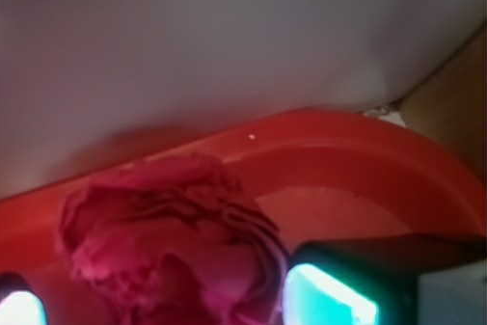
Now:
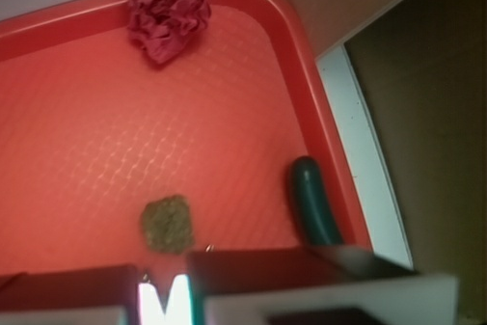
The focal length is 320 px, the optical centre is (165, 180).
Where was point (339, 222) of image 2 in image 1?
out of view
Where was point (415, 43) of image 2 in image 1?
out of view
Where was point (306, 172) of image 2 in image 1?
out of view
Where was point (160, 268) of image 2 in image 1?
out of view
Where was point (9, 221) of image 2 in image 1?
out of view
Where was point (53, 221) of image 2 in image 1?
out of view
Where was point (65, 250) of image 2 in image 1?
out of view
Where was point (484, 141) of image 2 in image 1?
out of view
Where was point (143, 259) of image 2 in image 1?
out of view
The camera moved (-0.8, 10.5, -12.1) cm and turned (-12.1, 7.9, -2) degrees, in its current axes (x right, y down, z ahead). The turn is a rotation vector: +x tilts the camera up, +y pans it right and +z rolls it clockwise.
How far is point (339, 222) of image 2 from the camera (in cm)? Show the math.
Match in image 1: out of view, so can't triangulate
Depth by eye ≈ 20.5 cm
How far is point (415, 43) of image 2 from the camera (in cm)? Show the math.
Match in image 1: out of view, so can't triangulate
Depth by eye ≈ 18.0 cm
